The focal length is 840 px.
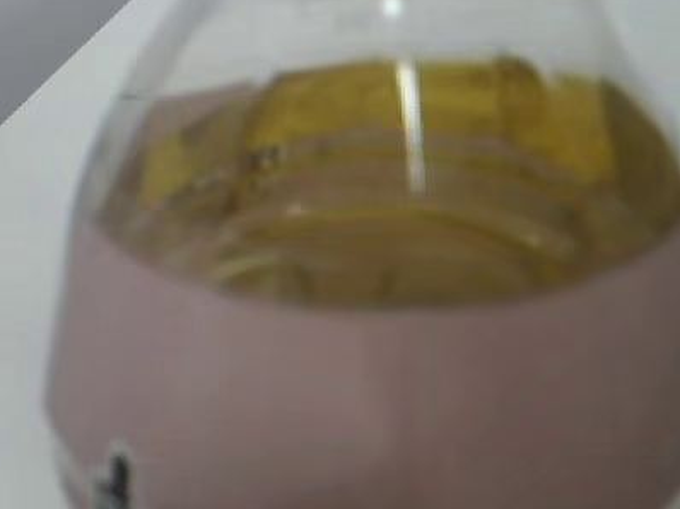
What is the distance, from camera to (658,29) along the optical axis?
1.385ft

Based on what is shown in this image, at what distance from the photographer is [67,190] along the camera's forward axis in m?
0.447

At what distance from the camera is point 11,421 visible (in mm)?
355

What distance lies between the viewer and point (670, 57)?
16.04 inches

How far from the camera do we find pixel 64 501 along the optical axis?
32.4cm

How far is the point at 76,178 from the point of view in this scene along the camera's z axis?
45.3 centimetres

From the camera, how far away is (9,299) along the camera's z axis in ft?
1.318

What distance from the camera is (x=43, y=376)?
1.207 feet

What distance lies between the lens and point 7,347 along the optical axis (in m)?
0.383
